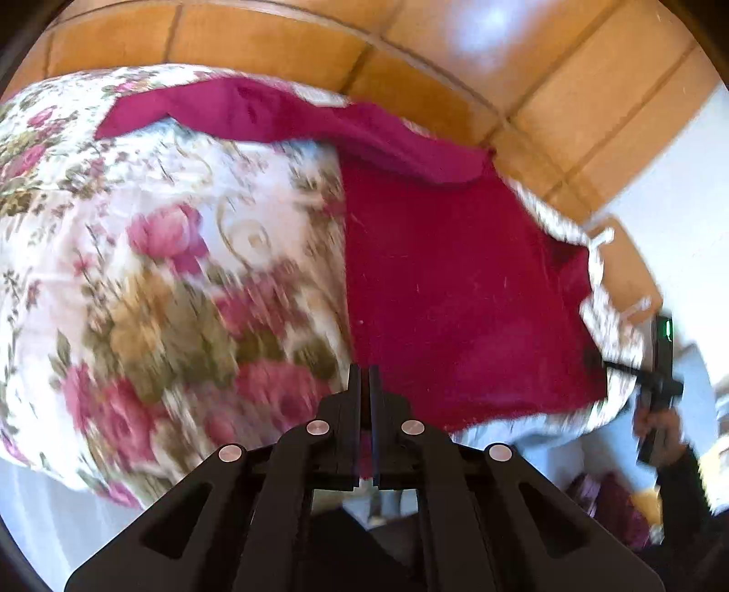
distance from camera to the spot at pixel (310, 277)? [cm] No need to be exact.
18

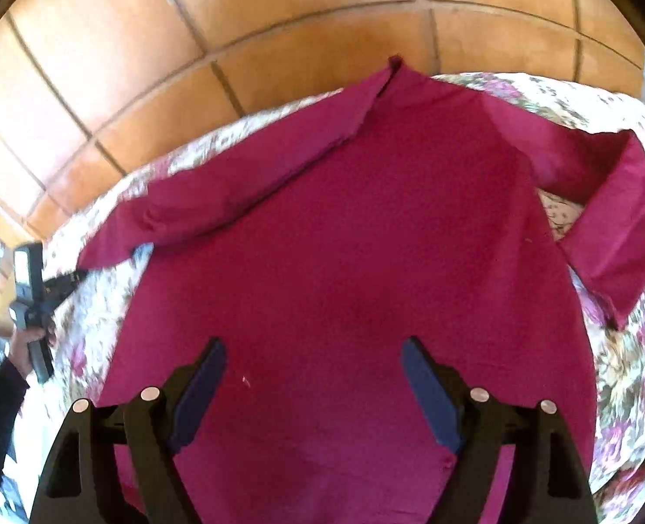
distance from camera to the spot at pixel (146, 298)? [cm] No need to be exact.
23

